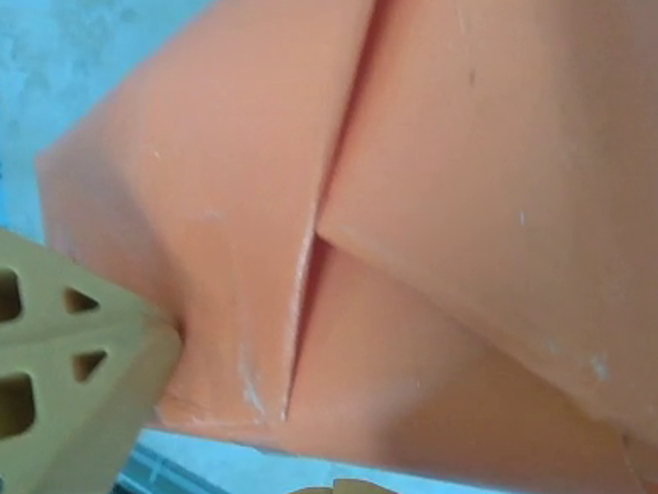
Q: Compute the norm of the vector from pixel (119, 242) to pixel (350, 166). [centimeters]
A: I'd say 7.2 cm.
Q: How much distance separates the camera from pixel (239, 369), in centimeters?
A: It's roughly 11.1 cm from the lens.
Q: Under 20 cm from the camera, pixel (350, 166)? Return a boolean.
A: True
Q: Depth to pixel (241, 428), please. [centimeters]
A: About 11.5 cm from the camera.
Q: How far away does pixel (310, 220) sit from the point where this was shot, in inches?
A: Close to 3.4 in.
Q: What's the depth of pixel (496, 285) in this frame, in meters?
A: About 0.068 m.
